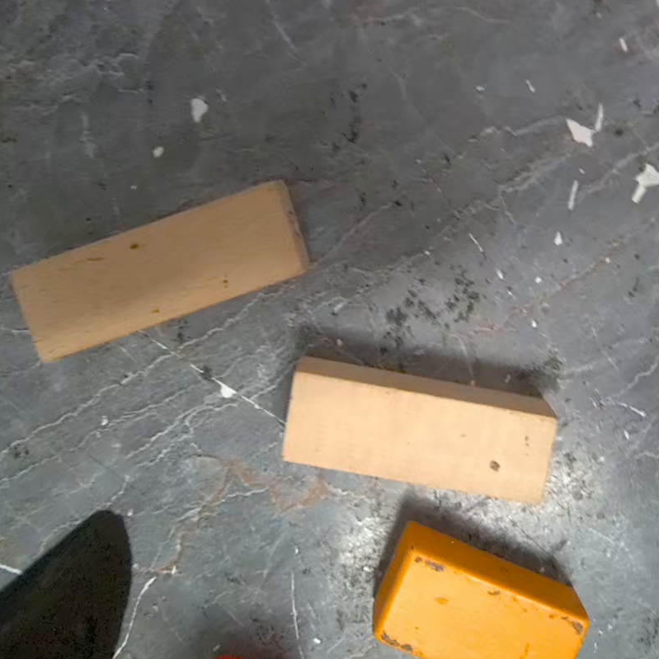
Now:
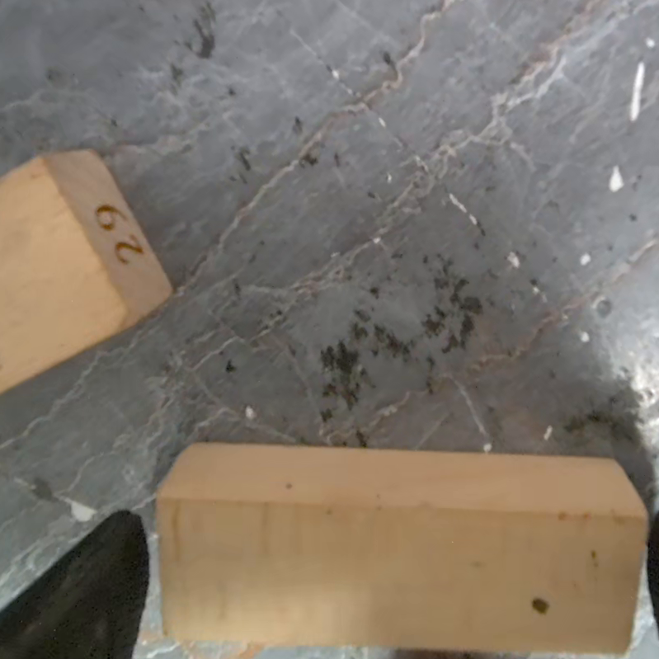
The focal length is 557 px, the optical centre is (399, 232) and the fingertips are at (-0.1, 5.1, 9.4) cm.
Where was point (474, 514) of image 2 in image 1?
[466, 406]
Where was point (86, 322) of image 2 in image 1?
[279, 270]
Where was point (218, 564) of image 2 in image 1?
[320, 416]
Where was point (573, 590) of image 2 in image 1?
[513, 459]
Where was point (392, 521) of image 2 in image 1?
[421, 403]
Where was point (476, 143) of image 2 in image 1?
[487, 208]
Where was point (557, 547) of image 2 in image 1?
[507, 430]
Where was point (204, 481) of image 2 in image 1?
[318, 368]
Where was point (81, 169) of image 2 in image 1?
[285, 189]
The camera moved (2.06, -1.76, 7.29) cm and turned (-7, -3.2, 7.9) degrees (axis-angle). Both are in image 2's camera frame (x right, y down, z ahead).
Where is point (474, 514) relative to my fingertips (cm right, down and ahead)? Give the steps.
In image 1: (466, 406)
Lens distortion: small
With the camera's turn undone = (466, 406) rotated by (7, 3.2, -7.9) degrees = (514, 323)
Disparity in y = 323 - 514 = -191 px
Pixels from centre = 323 - 232 = 91 px
Depth = (focal length * move down - pixels from centre * move ahead) / disparity = (557 * (-1.76) - 91 * 7.29) / (-191) = (-980.32 - 663.39) / (-191) = -1643.71 / (-191) = 8.6 cm
Right of the camera ~ 1.2 cm
Down from the camera ~ 4.1 cm
Offset = (right, down, depth) - fingertips = (1.2, 4.1, 8.6) - (-0.1, 5.1, 9.4) = (1.3, -1.0, -0.8) cm
Between the fingers? maybe
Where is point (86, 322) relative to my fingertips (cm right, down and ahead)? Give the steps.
In image 1: (279, 270)
Lens distortion: small
With the camera's turn undone = (279, 270) rotated by (7, 3.2, -7.9) degrees = (313, 216)
Disparity in x = 313 - 86 = 227 px
Pixels from centre = 313 - 399 = -86 px
Depth = (focal length * move right - pixels from centre * move ahead) / disparity = (557 * 2.06 - (-86) * 7.29) / 227 = (1147.42 - (-626.94)) / 227 = 1774.36 / 227 = 7.8 cm
Right of the camera = (x - centre x) * depth / focal length = (86 - 399) * 7.8 / 557 = -4.4 cm
Down from the camera = (y - centre y) * depth / focal length = (322 - 232) * 7.8 / 557 = 1.3 cm
Offset = (right, down, depth) - fingertips = (-4.4, 1.3, 7.8) - (-0.1, 5.1, 9.4) = (-4.3, -3.8, -1.6) cm
Between the fingers? no
